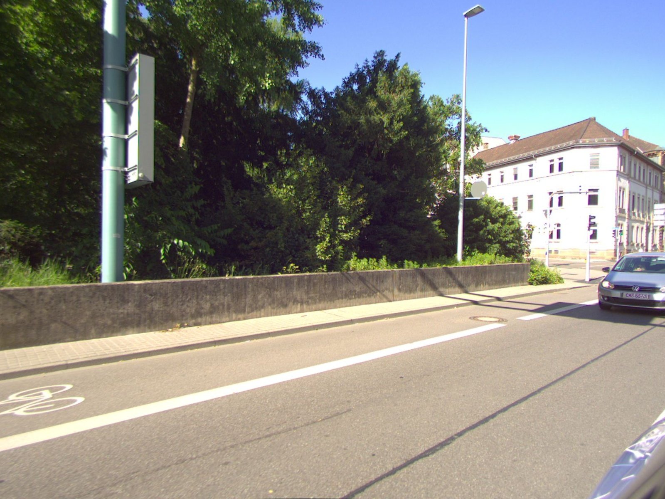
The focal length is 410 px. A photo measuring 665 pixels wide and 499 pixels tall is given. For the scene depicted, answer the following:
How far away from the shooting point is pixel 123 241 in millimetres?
6596

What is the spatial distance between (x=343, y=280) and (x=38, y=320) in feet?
19.4

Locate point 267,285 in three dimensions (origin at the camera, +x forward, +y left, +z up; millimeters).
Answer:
(8029, 1276, -686)

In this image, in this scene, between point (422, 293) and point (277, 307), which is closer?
point (277, 307)

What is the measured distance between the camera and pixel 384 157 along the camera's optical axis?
12.3 m

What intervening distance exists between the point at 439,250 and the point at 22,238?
14.1 m

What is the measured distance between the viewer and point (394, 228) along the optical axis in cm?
1307

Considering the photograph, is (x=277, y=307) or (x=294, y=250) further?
(x=294, y=250)

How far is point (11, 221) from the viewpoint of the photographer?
45.4 ft

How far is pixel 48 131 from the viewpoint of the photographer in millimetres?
8597

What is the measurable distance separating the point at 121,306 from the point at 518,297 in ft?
36.0

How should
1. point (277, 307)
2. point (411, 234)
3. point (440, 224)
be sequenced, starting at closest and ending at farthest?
point (277, 307)
point (411, 234)
point (440, 224)

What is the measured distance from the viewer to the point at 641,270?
1076cm

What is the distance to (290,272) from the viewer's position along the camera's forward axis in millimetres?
8761

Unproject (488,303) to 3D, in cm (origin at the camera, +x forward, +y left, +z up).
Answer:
(1152, -421, -142)

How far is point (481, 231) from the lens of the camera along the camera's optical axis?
53.0 ft

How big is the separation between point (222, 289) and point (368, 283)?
3912 millimetres

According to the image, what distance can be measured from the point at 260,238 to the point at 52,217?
185 inches

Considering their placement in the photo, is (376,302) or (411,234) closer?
(376,302)

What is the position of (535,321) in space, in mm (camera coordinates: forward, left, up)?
(8707, -4129, -1414)

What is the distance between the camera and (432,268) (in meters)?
11.9

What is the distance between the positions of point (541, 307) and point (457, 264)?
121 inches

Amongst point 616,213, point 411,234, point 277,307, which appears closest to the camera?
point 277,307
